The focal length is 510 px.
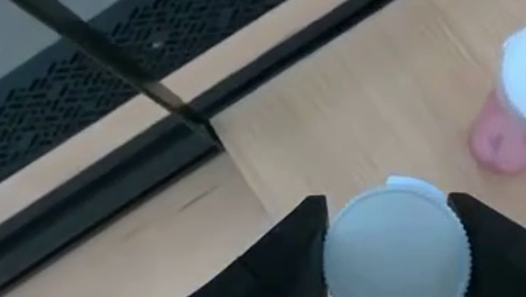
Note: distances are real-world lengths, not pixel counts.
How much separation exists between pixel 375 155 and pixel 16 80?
52.3cm

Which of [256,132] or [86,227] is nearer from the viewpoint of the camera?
[256,132]

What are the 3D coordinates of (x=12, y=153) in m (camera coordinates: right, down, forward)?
(-0.257, 0.005, 0.566)

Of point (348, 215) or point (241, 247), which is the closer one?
point (348, 215)

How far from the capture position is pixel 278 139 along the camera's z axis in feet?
0.567

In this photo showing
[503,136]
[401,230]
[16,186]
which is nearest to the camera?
[401,230]

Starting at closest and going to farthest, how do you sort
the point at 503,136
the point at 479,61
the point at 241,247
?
the point at 503,136
the point at 479,61
the point at 241,247

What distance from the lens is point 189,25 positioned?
55.3 cm

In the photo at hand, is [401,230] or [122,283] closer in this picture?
[401,230]

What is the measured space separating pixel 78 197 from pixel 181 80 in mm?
64

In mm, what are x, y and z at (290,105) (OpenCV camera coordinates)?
(10, -15, 174)

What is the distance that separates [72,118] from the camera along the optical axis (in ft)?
1.834

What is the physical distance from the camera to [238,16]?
21.33 inches

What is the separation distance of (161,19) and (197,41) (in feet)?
0.164

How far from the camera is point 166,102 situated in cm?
15.3

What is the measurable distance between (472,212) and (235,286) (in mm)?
48

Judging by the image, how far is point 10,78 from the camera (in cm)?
58.7

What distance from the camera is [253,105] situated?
0.582ft

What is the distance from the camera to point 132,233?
0.226 metres

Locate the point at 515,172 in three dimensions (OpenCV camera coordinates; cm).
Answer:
(8.0, 0.8, 15.0)

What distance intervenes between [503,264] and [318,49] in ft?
0.391

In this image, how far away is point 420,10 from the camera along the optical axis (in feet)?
0.560

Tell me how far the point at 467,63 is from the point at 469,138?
0.026 metres
